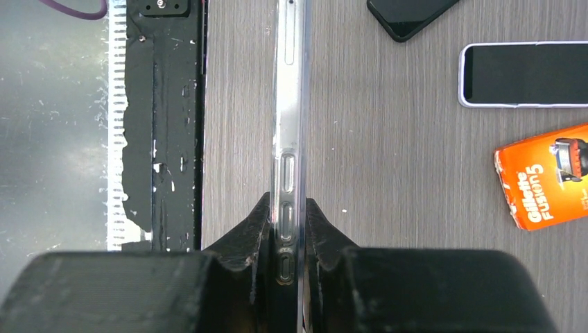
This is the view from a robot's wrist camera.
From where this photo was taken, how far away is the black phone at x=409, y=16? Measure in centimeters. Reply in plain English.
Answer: Looking through the camera, the black phone at x=409, y=16 is about 36.3 centimeters away.
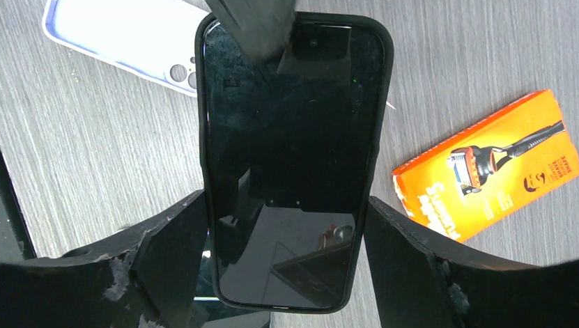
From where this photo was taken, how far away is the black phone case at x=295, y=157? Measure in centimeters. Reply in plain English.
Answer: Looking through the camera, the black phone case at x=295, y=157 is about 12.8 centimeters away.
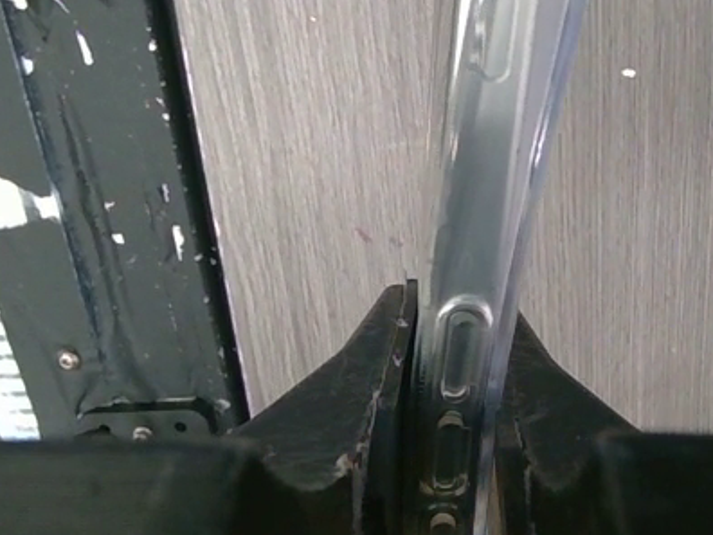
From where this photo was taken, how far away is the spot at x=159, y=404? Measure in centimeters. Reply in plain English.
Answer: Looking through the camera, the spot at x=159, y=404 is about 42.4 centimeters away.
